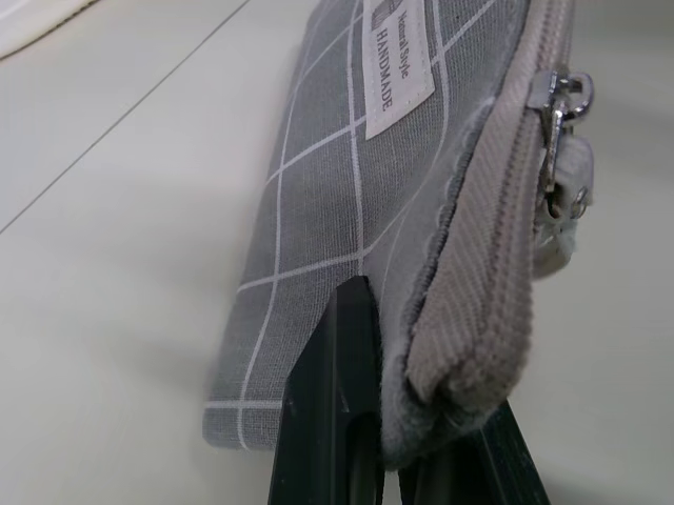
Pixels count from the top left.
Depth reading at the point at column 152, row 277? ~18.0 centimeters.
What is the direct line distance between the point at column 167, row 271 and the point at column 138, row 94? ~13.7 centimeters.
what depth is the point at column 373, row 398 at ~6.1 centimeters.
